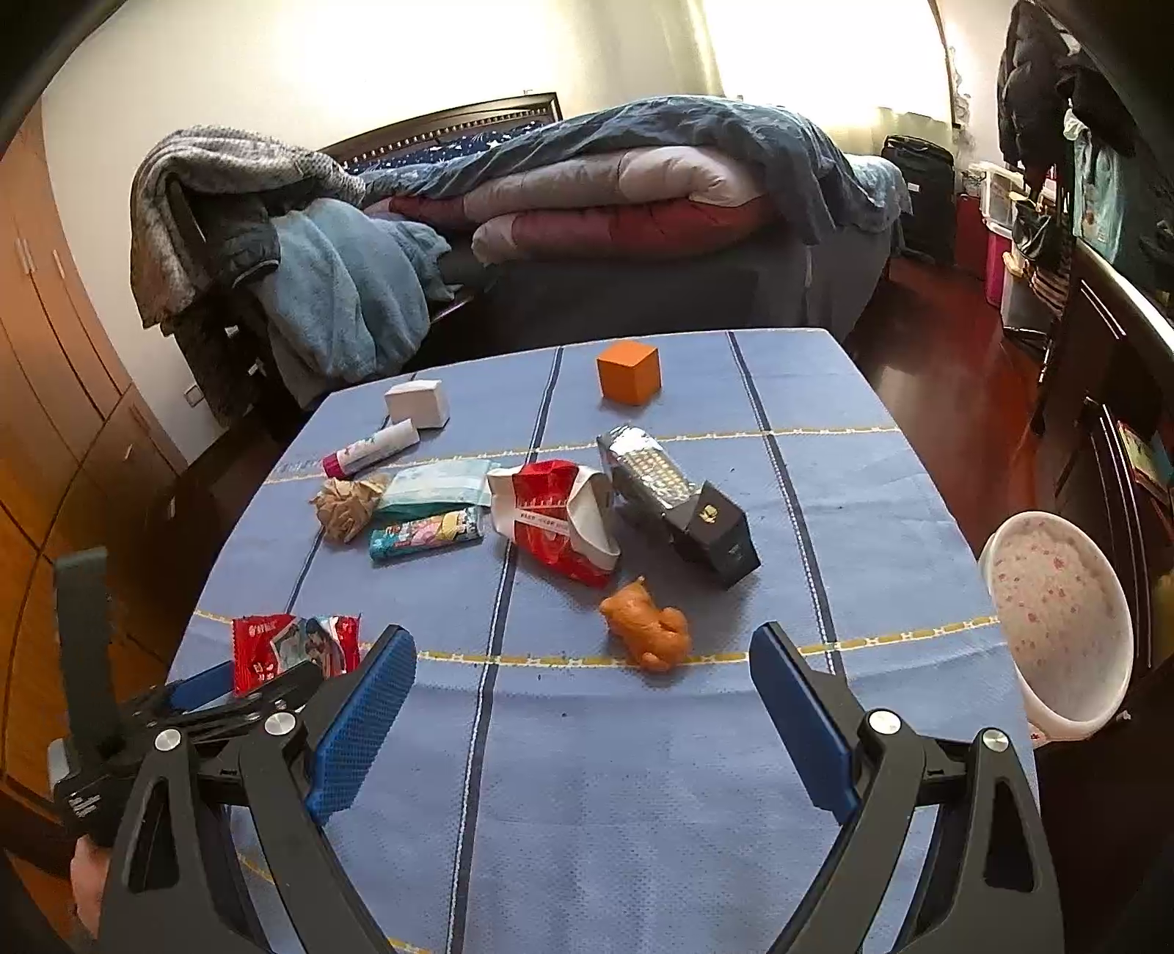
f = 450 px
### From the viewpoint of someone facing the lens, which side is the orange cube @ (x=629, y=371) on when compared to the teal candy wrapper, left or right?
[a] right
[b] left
b

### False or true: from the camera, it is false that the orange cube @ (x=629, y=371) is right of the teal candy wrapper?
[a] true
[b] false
b

